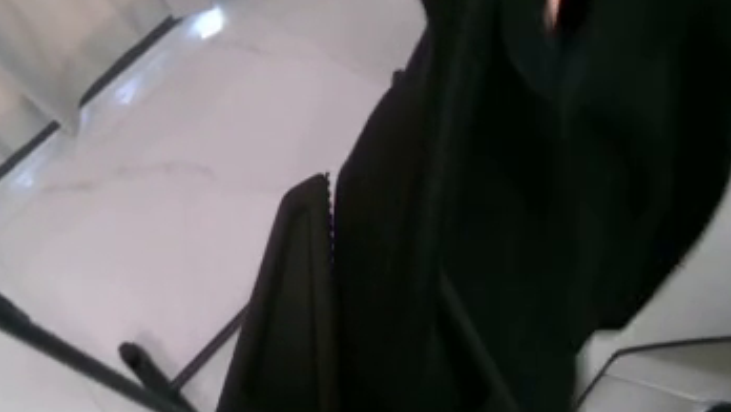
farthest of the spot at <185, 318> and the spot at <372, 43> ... the spot at <372, 43>
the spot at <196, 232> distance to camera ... 4.2 feet
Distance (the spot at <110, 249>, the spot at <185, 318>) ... 0.8 feet
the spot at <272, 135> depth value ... 4.5 feet
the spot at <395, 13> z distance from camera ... 4.9 feet
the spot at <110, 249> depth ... 4.3 feet
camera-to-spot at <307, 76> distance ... 4.7 feet
